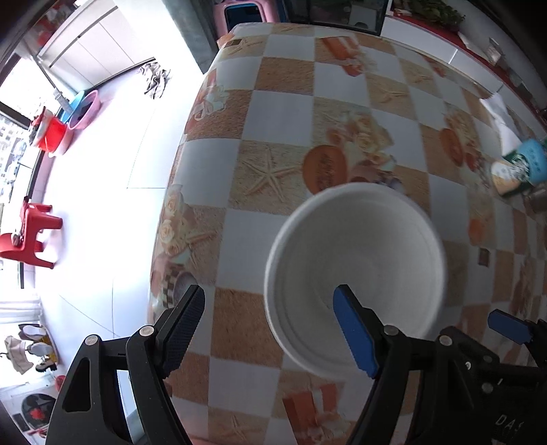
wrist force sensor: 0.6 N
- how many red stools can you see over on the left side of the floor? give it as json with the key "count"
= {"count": 1}
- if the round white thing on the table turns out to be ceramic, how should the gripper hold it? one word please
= gently
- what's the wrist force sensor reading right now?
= it's reading 0.6 N
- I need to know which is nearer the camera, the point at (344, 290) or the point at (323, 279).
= point at (344, 290)
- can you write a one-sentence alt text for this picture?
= a black gripper reaches over an empty white bowl on a checked tablecloth with starfish and shell prints.
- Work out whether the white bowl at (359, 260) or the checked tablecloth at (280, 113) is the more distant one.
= checked tablecloth
